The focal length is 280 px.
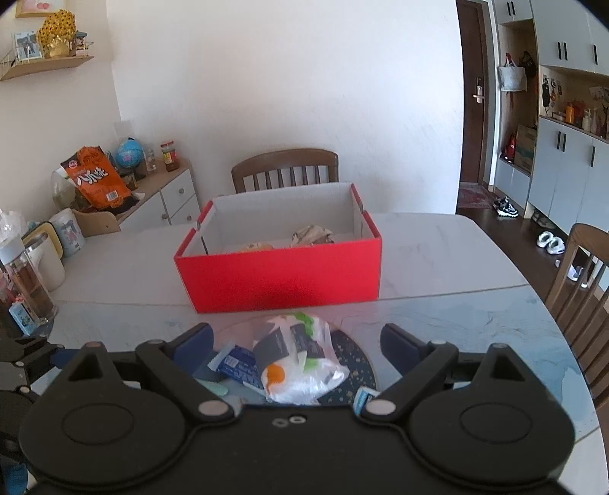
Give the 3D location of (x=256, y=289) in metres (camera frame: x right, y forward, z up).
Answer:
(-0.058, 0.383, -0.040)

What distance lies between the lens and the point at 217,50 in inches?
35.96

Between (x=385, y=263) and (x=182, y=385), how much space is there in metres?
0.45

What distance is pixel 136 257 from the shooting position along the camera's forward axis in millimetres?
591

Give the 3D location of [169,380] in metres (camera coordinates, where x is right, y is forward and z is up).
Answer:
(-0.034, 0.064, -0.032)

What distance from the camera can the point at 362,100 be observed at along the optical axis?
1012 millimetres

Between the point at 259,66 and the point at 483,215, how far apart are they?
2.13m

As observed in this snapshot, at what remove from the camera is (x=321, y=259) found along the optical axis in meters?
0.35

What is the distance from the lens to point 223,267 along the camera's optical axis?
1.176ft

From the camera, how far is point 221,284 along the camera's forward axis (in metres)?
0.38

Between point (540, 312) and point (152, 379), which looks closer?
point (152, 379)

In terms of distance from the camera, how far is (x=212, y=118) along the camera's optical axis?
1.09 metres

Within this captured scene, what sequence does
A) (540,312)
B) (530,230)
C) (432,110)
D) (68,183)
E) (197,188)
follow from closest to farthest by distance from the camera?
1. (540,312)
2. (68,183)
3. (432,110)
4. (197,188)
5. (530,230)

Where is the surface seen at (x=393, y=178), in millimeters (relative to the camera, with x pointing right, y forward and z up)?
(430, 1196, 372)

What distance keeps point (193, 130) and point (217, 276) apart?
1.04m

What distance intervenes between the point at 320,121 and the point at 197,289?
3.160 ft

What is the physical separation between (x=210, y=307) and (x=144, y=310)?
13.7cm

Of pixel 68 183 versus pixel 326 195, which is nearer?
pixel 326 195

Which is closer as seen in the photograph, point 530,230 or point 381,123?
point 381,123

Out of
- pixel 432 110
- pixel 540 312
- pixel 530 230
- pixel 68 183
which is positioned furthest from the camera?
pixel 530 230

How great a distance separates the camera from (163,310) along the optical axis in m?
0.43

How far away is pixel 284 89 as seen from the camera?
1012mm

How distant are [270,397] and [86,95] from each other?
1.36 meters
